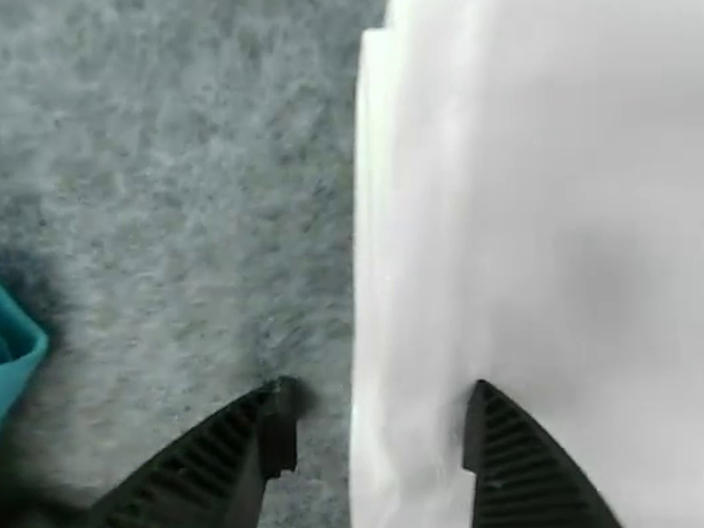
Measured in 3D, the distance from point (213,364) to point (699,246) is 86 millimetres.
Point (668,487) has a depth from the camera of 123 millimetres.
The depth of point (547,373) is 114 millimetres.
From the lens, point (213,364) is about 107 millimetres away.
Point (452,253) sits 104 millimetres from the camera.
